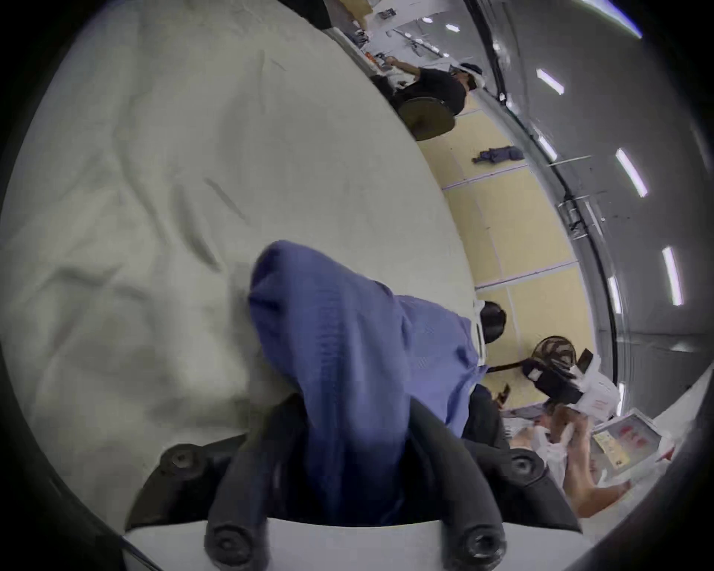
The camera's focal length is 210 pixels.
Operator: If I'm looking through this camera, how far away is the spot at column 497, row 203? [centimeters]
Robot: roughly 148.2 cm
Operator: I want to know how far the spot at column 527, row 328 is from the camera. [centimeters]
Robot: roughly 123.7 cm
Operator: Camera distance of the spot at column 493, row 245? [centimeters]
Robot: roughly 147.2 cm
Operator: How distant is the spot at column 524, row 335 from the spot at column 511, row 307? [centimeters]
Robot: roughly 24.2 cm
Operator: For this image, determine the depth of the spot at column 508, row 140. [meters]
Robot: roughly 1.431 m
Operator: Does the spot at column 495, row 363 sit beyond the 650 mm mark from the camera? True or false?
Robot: true
